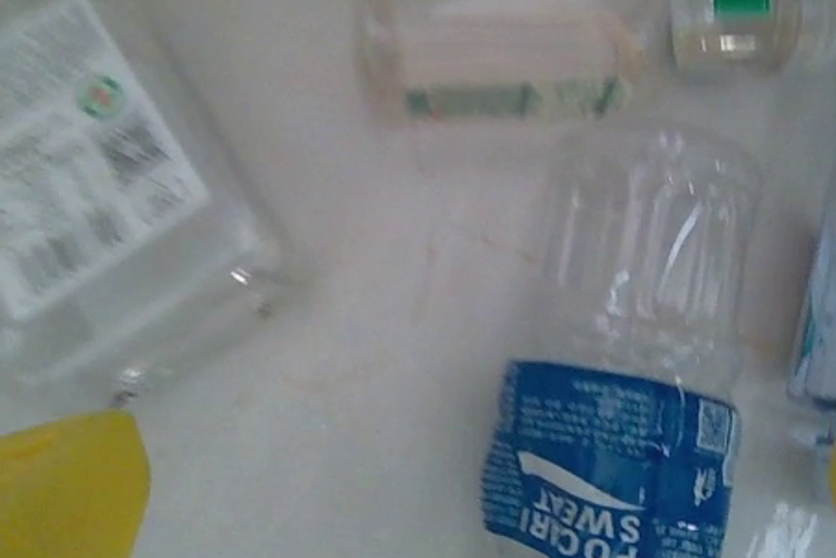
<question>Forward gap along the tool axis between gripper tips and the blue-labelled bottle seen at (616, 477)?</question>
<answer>2.3 inches</answer>
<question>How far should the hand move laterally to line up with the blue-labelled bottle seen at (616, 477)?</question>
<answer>Right 1.2 inches</answer>
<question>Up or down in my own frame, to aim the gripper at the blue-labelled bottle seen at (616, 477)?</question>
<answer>Down</answer>
